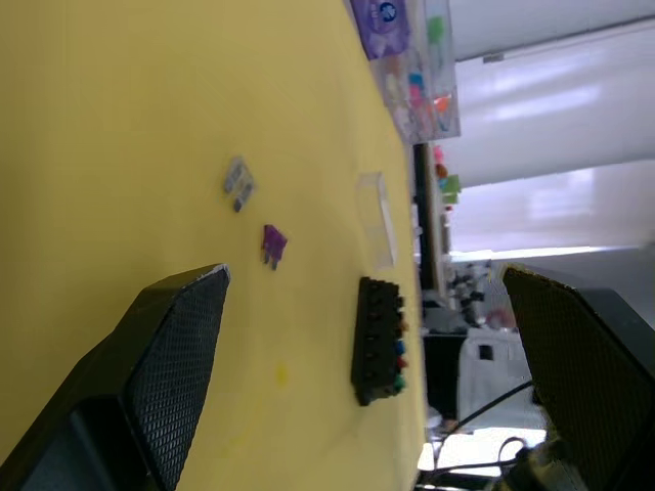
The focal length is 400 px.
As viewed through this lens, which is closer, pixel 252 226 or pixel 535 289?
pixel 535 289

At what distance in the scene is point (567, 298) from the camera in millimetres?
74

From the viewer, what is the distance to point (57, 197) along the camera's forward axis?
9.0 cm

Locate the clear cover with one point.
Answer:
(377, 216)

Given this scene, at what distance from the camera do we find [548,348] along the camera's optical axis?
81mm

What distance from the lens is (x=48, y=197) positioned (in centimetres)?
8.8

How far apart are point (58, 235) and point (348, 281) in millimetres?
242

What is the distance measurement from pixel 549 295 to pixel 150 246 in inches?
4.01

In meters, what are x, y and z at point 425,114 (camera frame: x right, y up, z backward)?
(0.188, 0.247, -0.759)

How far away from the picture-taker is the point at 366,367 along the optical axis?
0.989 ft

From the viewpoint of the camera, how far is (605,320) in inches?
2.59

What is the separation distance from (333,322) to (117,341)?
21.4 centimetres

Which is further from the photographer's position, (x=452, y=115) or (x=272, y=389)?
(x=452, y=115)

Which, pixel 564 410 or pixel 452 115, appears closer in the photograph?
pixel 564 410

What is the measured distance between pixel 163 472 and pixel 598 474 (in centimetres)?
7.2

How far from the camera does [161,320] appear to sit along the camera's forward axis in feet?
0.222

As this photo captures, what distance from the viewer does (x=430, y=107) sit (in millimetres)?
735

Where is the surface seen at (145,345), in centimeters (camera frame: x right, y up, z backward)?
(-2.8, -1.6, -6.3)
